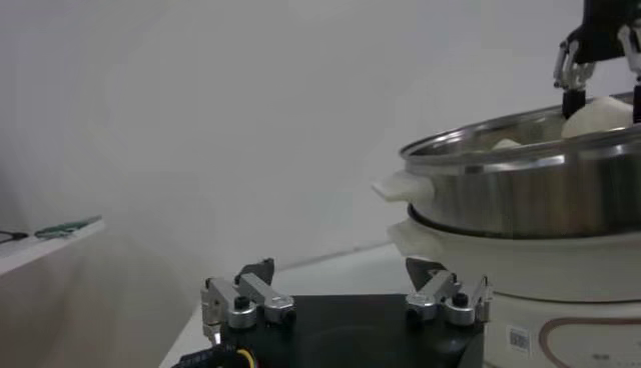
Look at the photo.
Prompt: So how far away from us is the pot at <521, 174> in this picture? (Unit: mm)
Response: 235

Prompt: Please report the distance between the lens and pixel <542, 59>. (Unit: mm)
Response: 639

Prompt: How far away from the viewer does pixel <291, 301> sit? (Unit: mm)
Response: 160

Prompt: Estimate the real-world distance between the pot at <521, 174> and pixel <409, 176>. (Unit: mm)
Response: 110

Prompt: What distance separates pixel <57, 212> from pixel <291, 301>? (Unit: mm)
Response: 730

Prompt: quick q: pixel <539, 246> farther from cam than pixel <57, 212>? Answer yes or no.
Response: No

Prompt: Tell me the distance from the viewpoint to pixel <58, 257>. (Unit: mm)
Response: 682

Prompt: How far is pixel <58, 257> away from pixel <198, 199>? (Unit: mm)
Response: 322

